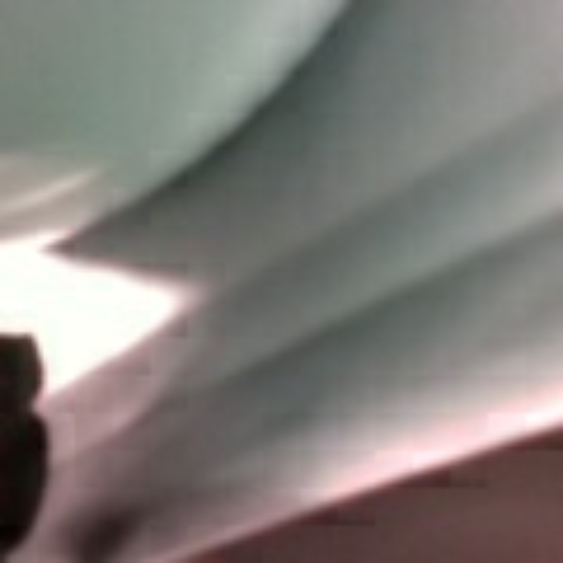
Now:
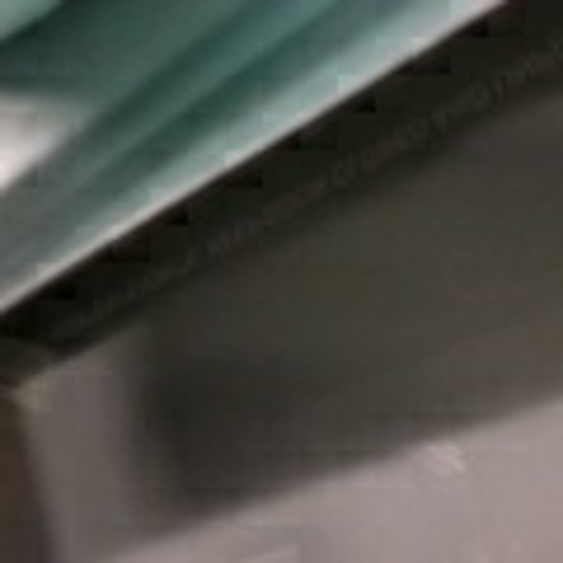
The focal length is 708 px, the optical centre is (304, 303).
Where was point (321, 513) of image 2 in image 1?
out of view
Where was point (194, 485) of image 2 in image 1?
out of view
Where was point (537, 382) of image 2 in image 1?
out of view
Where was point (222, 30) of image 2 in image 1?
[351, 232]
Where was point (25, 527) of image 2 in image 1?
out of view
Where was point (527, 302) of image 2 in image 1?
out of view
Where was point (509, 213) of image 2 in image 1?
out of view
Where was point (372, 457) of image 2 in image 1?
out of view
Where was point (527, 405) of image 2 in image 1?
out of view
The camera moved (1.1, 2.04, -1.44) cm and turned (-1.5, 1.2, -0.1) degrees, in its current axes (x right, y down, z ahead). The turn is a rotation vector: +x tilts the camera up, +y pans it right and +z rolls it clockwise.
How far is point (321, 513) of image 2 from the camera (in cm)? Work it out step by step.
Match in image 1: out of view, so can't triangulate
Depth by eye ≈ 13.8 cm
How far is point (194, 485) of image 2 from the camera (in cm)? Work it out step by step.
Match in image 1: out of view, so can't triangulate
Depth by eye ≈ 15.4 cm
